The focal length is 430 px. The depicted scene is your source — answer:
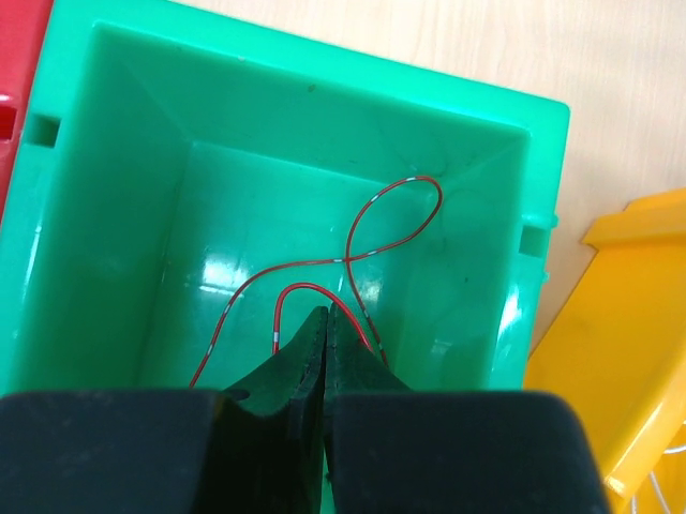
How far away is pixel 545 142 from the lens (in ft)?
0.33

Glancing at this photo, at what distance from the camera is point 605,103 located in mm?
191

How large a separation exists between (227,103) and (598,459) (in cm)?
13.5

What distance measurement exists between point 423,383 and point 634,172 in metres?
0.14

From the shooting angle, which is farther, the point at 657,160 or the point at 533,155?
the point at 657,160

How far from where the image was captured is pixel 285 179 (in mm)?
164

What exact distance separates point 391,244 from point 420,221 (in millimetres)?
15

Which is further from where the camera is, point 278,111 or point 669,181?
point 669,181

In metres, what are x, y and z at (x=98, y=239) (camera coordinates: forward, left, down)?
(0.107, 0.063, -0.005)

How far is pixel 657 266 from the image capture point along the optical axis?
0.14 metres

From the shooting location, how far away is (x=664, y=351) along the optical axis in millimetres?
113

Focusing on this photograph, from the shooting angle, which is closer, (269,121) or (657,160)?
(269,121)

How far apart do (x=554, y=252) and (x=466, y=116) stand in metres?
0.11

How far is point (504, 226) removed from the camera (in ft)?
0.34

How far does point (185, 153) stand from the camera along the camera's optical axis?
0.16 meters

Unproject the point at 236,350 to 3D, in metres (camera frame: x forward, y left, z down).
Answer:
(0.161, 0.041, 0.035)

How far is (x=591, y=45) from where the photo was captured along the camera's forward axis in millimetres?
191
